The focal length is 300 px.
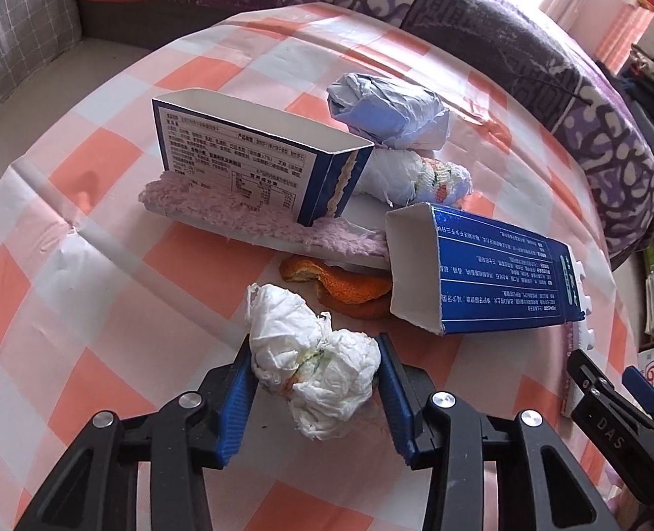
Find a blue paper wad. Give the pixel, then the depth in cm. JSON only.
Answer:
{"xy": [388, 108], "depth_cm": 14.9}

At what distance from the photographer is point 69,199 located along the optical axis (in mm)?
137

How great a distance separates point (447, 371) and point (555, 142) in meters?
0.355

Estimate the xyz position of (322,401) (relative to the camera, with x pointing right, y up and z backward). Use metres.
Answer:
(-0.001, -0.043, -0.091)

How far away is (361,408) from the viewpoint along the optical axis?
0.312 feet

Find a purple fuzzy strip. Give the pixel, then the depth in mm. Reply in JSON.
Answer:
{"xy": [244, 217], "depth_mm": 134}

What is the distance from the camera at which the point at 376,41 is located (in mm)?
262

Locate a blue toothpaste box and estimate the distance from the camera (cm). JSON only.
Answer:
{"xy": [487, 276], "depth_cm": 11.5}

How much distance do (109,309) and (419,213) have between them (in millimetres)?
154

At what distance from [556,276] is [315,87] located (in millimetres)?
216

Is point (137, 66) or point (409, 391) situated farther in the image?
point (137, 66)

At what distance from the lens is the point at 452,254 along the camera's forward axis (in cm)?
10.9

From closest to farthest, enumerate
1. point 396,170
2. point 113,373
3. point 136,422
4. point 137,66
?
point 136,422
point 113,373
point 396,170
point 137,66

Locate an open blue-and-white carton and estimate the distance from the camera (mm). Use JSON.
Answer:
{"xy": [249, 157], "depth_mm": 127}

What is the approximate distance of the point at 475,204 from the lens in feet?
0.656

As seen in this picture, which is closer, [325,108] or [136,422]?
[136,422]

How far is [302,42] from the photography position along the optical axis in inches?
8.91

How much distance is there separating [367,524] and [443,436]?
96 mm

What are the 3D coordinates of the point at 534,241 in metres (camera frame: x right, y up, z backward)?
(0.117, 0.014, -0.143)

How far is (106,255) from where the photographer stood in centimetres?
13.2

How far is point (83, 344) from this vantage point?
0.113 metres

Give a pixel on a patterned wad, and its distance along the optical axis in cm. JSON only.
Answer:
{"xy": [417, 175], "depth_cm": 15.9}

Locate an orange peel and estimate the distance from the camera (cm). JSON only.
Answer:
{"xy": [348, 291], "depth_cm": 13.8}
